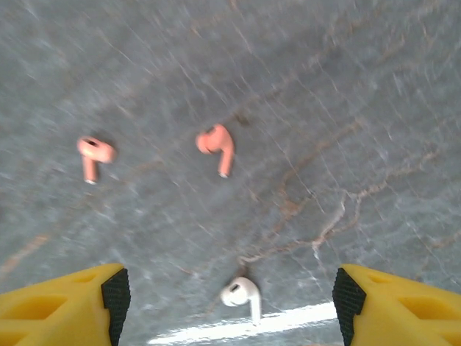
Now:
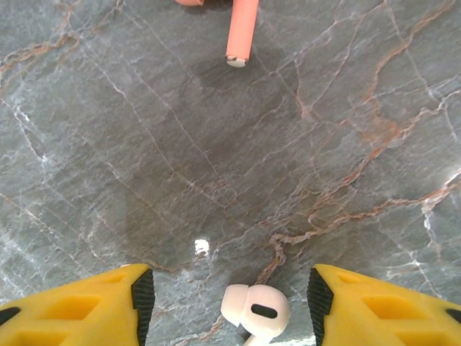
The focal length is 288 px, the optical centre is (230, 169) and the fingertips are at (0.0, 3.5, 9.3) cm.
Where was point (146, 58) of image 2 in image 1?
[188, 171]
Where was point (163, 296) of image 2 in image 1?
[183, 288]
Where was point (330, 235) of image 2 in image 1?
[267, 258]
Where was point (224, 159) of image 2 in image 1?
[218, 216]
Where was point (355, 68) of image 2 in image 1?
[274, 179]
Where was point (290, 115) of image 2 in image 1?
[247, 197]
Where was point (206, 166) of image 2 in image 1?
[209, 219]
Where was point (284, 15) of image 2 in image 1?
[245, 157]
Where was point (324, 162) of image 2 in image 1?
[263, 220]
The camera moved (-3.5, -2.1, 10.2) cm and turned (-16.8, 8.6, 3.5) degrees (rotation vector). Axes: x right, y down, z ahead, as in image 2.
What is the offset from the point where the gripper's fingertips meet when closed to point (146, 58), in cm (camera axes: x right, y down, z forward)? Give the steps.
Match in image 1: (188, 171)
Lens distortion: small
Without the rotation = (188, 171) rotated by (16.8, -8.6, -3.5) degrees = (137, 87)
Disparity in y = 87 - 58 = 29 px
Pixels from centre = 87 - 169 = -82 px
Depth = (focal length · move down - pixels from centre · move ahead) / disparity = (288 · (-2.1) - (-82) · 10.2) / 29 = (-604.8 - (-836.4)) / 29 = 231.6 / 29 = 8.0 cm
Right of the camera = (x - centre x) · depth / focal length = (146 - 230) · 8.0 / 288 = -2.3 cm
Down from the camera = (y - centre y) · depth / focal length = (58 - 169) · 8.0 / 288 = -3.1 cm
From the fingertips = (right, down, depth) - fingertips = (-2.3, -3.1, 8.0) - (0.0, 3.5, 9.3) = (-2.3, -6.6, -1.3) cm
Between the fingers? no
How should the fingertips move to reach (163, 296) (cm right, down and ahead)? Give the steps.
Match in image 1: (183, 288)
Lens distortion: small
Without the rotation = (183, 288) rotated by (16.8, -8.6, -3.5) degrees = (147, 203)
Disparity in y = 203 - 296 = -93 px
Pixels from centre = 203 - 169 = 34 px
Depth = (focal length · move down - pixels from centre · move ahead) / disparity = (288 · (-2.1) - 34 · 10.2) / (-93) = (-604.8 - 346.8) / (-93) = -951.6 / (-93) = 10.2 cm
Right of the camera = (x - centre x) · depth / focal length = (163 - 230) · 10.2 / 288 = -2.4 cm
Down from the camera = (y - centre y) · depth / focal length = (296 - 169) · 10.2 / 288 = 4.5 cm
From the fingertips = (right, down, depth) - fingertips = (-2.4, 4.5, 10.2) - (0.0, 3.5, 9.3) = (-2.4, 1.0, 0.9) cm
Between the fingers? maybe
